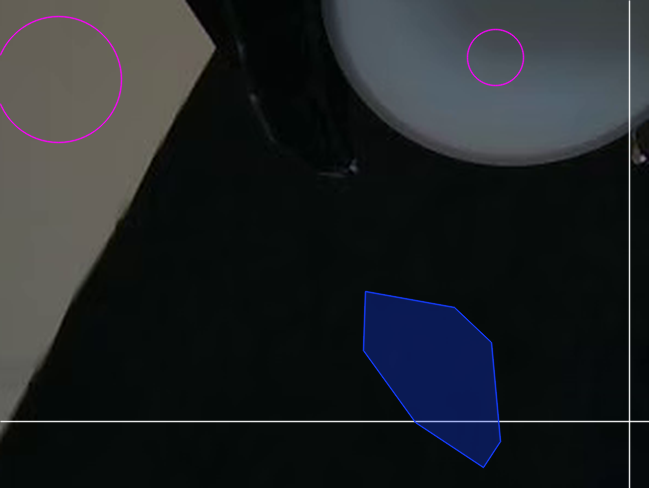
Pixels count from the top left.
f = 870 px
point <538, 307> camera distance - 57 cm
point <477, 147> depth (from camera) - 8 cm
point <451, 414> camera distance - 57 cm
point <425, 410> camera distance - 57 cm
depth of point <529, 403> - 56 cm
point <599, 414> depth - 55 cm
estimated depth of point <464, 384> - 57 cm
